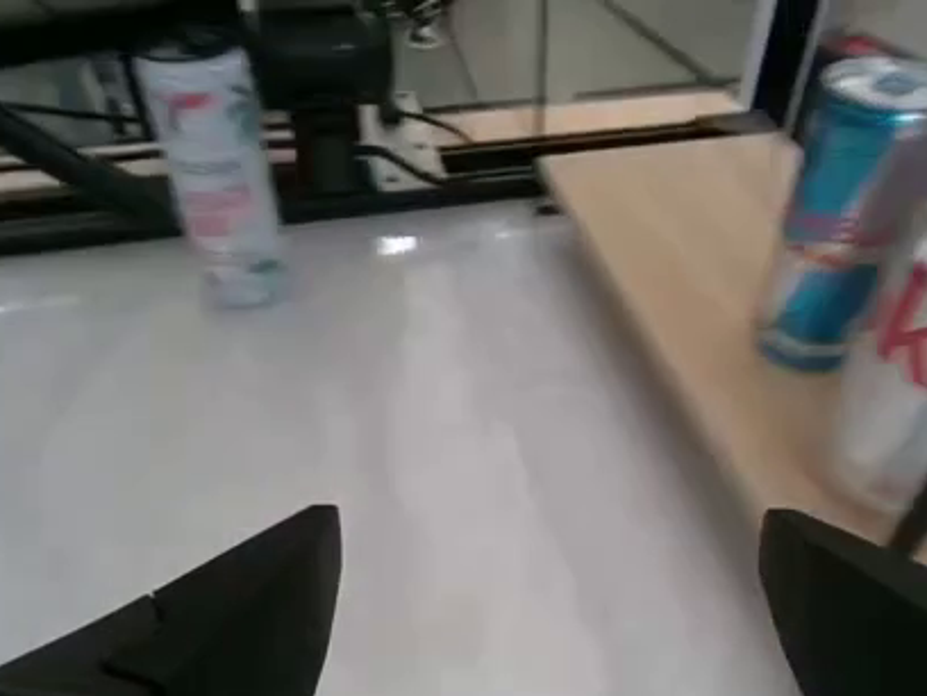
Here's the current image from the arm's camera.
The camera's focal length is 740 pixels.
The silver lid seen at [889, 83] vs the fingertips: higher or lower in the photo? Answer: The silver lid seen at [889, 83] is higher in the photo.
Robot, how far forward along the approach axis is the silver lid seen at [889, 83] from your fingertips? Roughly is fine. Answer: 0.24 metres or so.
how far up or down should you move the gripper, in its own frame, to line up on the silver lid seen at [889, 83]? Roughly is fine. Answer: You'd move 0.08 metres up.
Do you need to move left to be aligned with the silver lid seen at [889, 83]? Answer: No
